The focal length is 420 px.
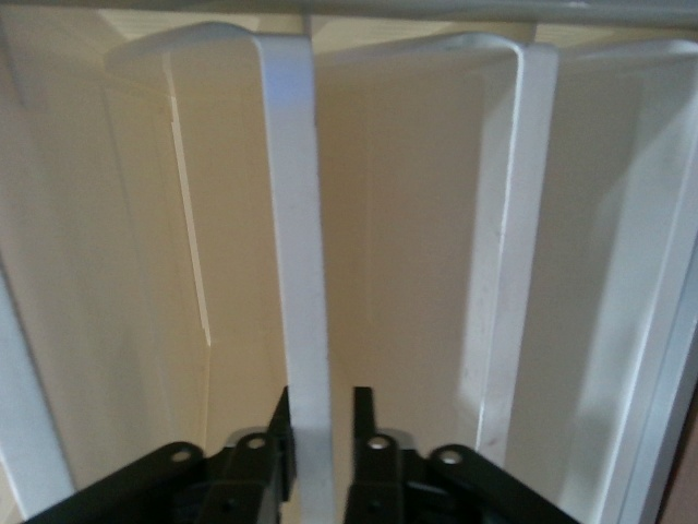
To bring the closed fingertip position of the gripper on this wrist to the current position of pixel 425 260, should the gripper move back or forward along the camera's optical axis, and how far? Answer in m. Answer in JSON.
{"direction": "forward", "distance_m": 0.036}

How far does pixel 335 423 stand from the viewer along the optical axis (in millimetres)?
181

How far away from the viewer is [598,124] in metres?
0.163

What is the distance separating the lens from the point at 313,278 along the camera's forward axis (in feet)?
0.333

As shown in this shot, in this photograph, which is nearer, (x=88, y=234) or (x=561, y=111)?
(x=88, y=234)

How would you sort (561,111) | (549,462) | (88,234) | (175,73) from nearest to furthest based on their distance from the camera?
1. (88,234)
2. (561,111)
3. (175,73)
4. (549,462)

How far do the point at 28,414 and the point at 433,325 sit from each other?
15.2cm

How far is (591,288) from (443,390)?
77 mm

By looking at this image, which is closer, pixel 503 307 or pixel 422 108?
pixel 503 307

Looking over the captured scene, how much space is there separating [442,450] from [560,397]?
11.7 cm

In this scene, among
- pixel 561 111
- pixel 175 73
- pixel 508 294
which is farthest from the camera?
pixel 175 73

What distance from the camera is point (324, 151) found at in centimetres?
29.6

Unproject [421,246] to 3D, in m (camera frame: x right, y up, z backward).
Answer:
(0.033, 0.010, -0.203)

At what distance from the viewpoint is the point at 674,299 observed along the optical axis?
0.486 feet

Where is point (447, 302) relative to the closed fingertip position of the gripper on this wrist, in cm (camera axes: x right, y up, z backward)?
(5.0, 4.7, -1.3)

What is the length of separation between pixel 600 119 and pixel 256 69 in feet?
0.429

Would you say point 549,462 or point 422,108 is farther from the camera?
point 549,462

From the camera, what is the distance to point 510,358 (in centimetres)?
13.6

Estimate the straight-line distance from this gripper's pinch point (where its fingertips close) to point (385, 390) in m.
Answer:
0.114

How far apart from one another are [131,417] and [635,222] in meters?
0.208

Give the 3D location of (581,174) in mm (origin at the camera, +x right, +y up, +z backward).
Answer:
(95, 38, -173)

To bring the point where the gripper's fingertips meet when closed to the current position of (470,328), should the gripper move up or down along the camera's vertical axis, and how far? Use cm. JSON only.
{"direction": "up", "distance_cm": 4.0}

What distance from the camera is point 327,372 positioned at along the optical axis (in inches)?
4.40

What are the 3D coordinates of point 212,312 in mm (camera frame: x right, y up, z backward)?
(-144, -47, -434)

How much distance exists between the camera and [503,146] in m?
0.119

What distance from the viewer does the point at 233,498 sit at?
0.090 m

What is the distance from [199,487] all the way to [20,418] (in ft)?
0.151
